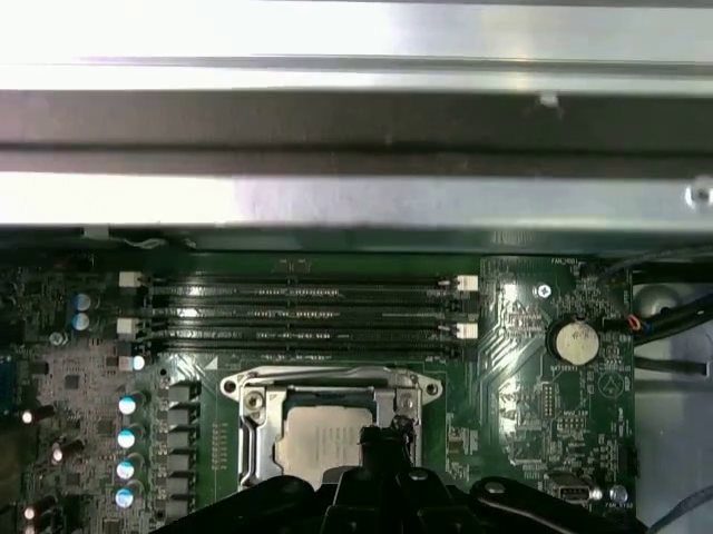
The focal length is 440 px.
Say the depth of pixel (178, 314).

About 0.206 metres.

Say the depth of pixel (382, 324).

About 0.206 metres.

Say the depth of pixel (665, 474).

About 0.219 metres.

